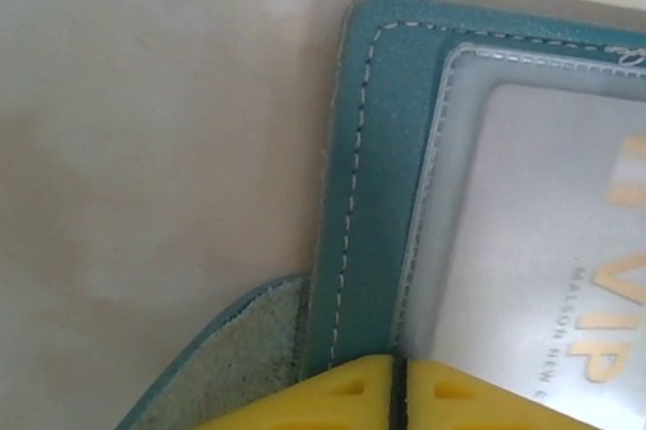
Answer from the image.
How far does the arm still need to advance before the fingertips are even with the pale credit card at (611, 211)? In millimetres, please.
Roughly 11 mm.
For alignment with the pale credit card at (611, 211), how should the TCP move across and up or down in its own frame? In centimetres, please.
Right: 3.3 cm; up: 2.6 cm.
